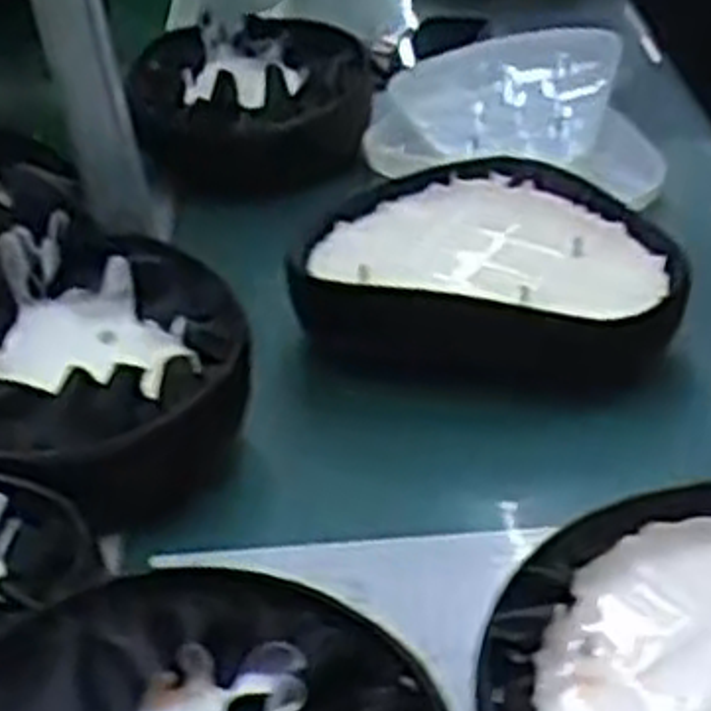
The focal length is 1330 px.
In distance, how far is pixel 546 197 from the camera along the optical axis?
1015 millimetres

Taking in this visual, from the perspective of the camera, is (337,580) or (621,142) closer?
(337,580)

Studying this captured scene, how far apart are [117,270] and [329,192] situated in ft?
1.12

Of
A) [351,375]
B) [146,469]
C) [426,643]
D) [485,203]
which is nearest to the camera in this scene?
[426,643]

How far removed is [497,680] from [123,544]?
0.899 ft

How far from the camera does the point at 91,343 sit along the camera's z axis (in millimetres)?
913

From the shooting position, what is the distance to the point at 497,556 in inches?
29.46

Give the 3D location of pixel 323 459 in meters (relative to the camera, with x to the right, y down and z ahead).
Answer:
(-0.023, 0.075, 0.965)

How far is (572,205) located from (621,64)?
1.382ft

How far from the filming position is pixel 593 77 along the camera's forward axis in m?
1.35

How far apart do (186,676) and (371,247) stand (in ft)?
1.58

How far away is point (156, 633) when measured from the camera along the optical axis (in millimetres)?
632

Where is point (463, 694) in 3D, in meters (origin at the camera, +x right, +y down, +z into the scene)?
(0.056, 0.175, 0.679)

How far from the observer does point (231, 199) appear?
4.076 feet

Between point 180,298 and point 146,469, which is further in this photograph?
point 180,298

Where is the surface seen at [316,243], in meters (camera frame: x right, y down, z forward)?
(-0.029, -0.084, 1.023)

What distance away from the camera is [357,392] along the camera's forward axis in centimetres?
93.1

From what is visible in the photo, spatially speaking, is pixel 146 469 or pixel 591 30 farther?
pixel 591 30

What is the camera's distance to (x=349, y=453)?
95.5 cm

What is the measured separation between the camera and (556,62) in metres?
1.35

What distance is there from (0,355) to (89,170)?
27.0 centimetres

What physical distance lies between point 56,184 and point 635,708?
0.71 metres

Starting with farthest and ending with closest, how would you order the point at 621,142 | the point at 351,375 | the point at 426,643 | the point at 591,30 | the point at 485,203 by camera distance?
the point at 591,30, the point at 621,142, the point at 485,203, the point at 351,375, the point at 426,643
